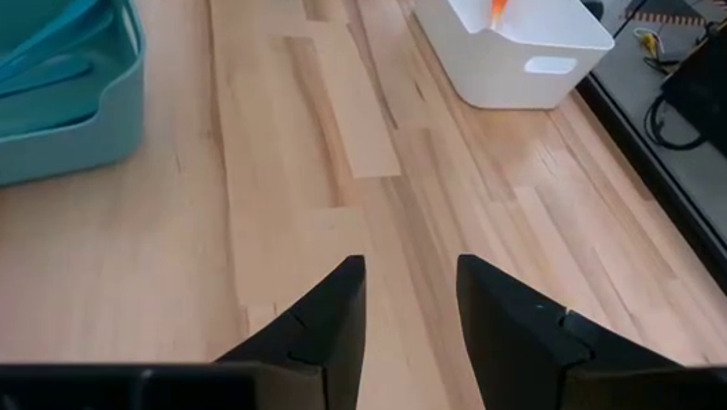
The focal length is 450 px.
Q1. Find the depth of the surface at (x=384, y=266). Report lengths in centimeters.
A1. 30.4 centimeters

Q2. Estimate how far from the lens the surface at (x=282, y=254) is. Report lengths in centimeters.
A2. 29.1 centimeters

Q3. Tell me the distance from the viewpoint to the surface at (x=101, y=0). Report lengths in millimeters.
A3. 303 millimeters

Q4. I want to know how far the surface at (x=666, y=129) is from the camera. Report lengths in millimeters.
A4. 2015 millimeters

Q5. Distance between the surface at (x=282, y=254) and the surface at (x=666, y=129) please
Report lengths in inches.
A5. 90.6 inches

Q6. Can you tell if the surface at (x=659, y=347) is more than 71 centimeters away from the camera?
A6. no

